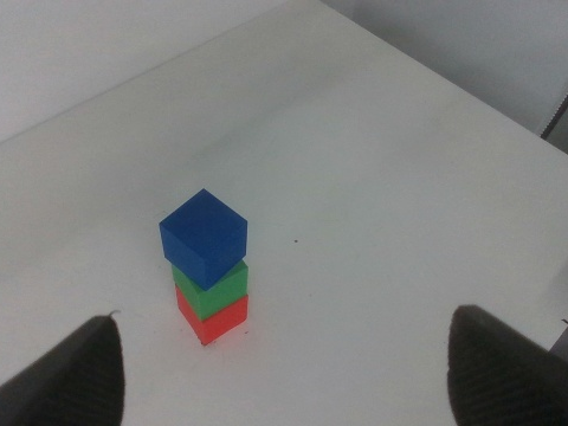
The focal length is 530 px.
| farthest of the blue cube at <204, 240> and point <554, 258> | Point <554, 258>. |
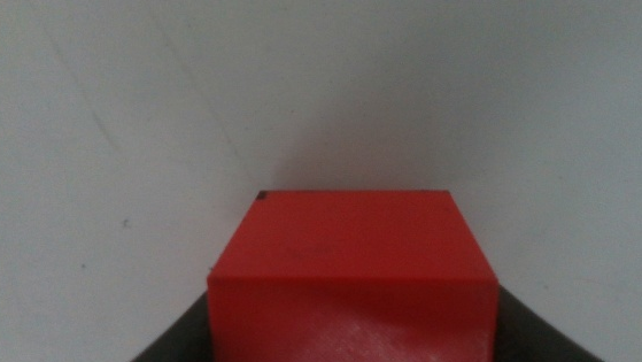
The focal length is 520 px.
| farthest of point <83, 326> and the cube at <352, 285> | Point <83, 326>. |
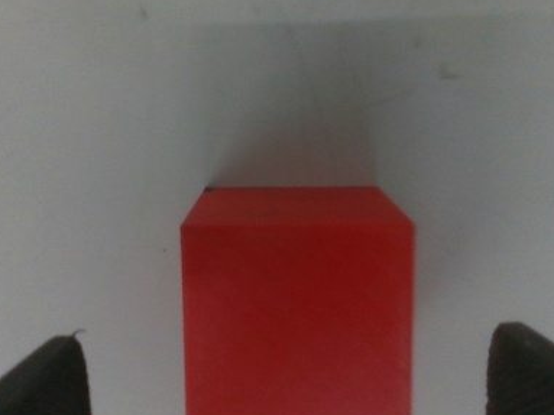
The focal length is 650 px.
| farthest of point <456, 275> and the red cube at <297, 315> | Point <456, 275>. |
